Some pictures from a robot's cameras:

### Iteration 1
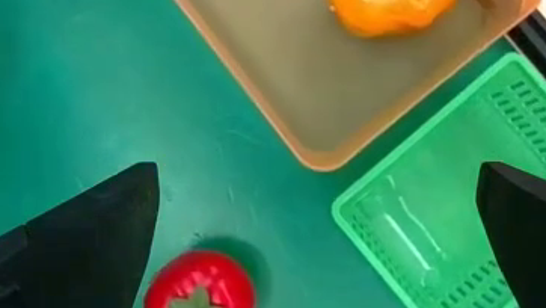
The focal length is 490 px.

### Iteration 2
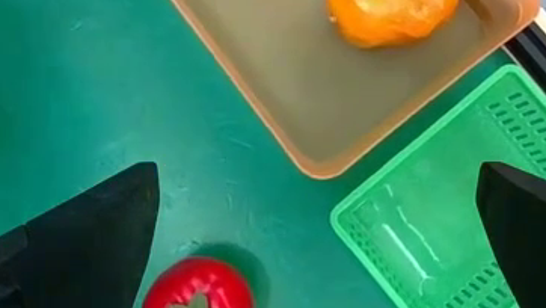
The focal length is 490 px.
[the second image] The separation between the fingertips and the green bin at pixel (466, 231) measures 27.1 cm.
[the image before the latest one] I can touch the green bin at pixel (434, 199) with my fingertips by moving 9.5 cm right, 12.7 cm down and 20.2 cm forward.
